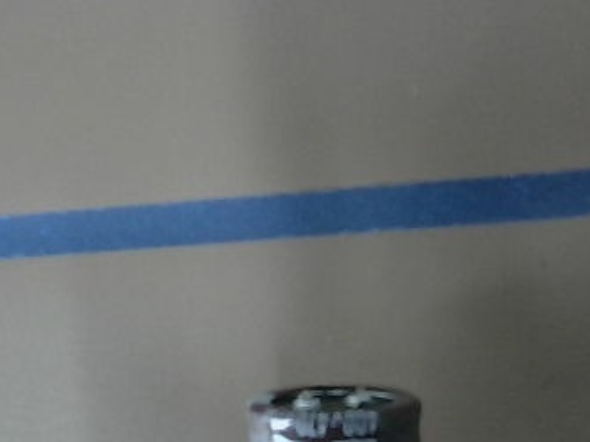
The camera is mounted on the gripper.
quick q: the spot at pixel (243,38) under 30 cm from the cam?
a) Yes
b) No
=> a) Yes
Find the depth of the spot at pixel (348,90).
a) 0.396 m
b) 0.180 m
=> b) 0.180 m
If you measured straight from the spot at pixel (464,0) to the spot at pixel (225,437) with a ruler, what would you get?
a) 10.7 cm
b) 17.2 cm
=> a) 10.7 cm
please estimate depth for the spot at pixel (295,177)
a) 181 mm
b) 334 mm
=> a) 181 mm
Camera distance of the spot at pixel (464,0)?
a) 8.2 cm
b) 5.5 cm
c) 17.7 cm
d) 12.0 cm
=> c) 17.7 cm
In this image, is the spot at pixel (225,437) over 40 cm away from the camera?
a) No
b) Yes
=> a) No
